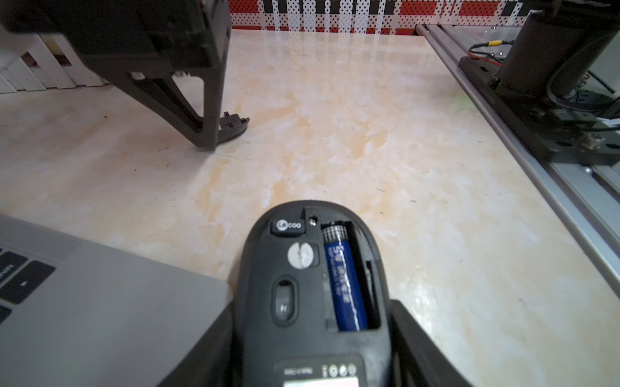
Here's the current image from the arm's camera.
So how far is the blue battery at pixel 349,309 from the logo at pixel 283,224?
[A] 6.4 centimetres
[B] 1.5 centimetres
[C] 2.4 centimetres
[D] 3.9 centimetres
D
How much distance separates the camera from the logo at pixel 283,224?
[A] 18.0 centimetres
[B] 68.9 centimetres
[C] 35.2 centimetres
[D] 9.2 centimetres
D
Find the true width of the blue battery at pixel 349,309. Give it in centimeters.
1.0 centimetres.
